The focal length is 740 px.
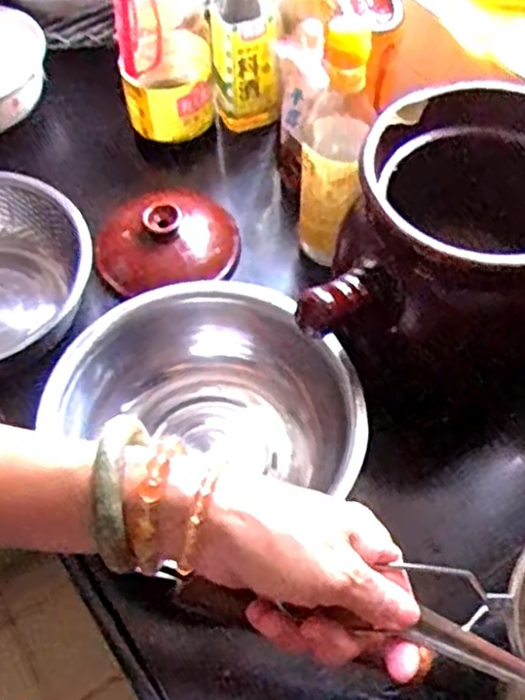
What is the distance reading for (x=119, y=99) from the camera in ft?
2.858

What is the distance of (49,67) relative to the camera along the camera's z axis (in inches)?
34.08

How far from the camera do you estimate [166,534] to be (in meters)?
0.337

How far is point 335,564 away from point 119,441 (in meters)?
0.117

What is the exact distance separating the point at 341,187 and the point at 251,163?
0.246 meters

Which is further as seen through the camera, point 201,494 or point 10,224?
point 10,224

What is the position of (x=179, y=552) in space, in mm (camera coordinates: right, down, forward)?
(-40, 96, 344)

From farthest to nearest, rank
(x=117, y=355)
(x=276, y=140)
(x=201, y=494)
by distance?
(x=276, y=140), (x=117, y=355), (x=201, y=494)

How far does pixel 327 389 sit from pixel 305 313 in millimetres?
78

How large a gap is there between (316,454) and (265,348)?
98 mm

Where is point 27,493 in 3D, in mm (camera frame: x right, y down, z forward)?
(-113, 69, 345)

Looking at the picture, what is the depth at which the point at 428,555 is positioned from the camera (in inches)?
29.09

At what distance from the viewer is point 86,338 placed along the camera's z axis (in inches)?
25.16

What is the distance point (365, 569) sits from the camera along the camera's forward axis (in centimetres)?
34.1

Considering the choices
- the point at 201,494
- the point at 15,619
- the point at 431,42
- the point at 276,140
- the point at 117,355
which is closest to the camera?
the point at 201,494

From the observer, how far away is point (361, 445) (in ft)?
1.883

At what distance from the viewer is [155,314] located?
65.5cm

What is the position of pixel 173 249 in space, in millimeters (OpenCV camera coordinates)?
(-92, -104, 762)

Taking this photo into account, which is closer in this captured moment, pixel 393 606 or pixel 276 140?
pixel 393 606

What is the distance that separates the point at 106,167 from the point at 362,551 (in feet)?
2.255

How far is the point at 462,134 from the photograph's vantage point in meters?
0.625

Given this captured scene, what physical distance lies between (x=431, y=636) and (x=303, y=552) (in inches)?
3.72
